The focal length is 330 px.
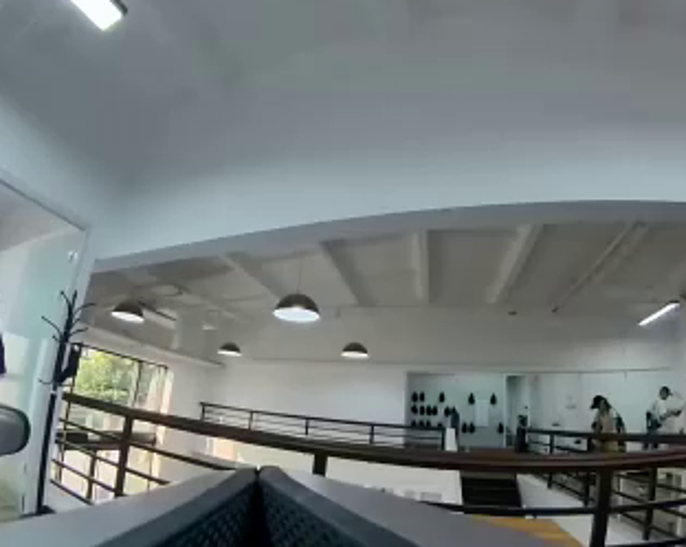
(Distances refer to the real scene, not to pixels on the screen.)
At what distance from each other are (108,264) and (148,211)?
22.99 inches

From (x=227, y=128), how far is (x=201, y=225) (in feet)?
3.087

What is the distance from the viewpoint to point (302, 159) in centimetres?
213.8

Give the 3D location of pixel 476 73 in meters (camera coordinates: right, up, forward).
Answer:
(0.904, 1.299, 2.062)

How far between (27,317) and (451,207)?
2.914 meters

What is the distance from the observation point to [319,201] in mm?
1943

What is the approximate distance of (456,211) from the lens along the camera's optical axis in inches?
67.53

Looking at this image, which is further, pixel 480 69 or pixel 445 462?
pixel 480 69

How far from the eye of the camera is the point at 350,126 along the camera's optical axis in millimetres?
2148

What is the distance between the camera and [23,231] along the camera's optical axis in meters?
1.789

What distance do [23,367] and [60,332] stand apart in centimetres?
41.1

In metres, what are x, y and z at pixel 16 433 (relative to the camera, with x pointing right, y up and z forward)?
(-0.173, -0.085, 0.111)

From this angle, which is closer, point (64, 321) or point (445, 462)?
point (445, 462)

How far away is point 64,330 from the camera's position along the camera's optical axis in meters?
1.809

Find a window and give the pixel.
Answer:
(100,378)

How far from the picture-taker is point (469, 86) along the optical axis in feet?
6.679

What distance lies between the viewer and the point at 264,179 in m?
2.158
